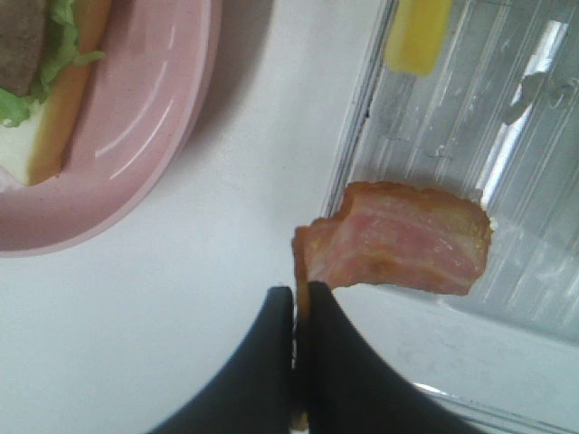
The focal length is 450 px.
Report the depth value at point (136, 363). ~22.6 centimeters.
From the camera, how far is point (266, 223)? ~18.7 centimeters.
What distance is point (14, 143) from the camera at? ~16.6 centimeters.
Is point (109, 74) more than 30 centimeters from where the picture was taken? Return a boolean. False
